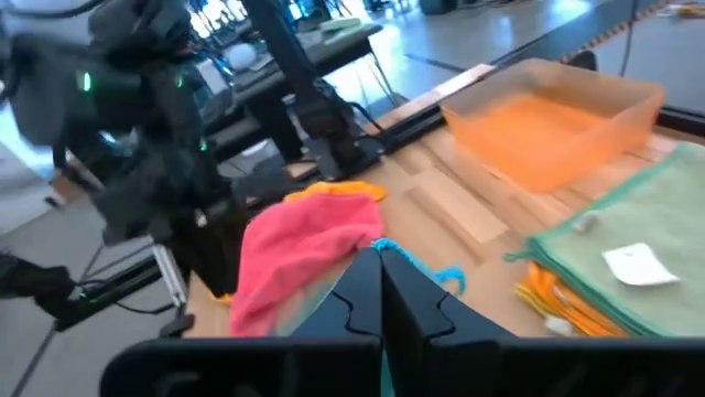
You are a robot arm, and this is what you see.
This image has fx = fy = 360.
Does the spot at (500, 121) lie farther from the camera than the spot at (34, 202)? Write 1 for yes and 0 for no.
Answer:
0
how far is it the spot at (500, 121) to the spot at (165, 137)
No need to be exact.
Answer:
roughly 21 inches
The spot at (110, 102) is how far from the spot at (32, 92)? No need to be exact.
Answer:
roughly 2 inches
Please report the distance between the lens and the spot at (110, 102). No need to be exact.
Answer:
roughly 10 inches
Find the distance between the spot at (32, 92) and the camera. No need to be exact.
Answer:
roughly 9 inches
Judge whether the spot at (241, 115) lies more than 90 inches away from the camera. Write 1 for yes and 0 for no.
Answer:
0
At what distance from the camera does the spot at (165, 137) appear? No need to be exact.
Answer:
roughly 12 inches
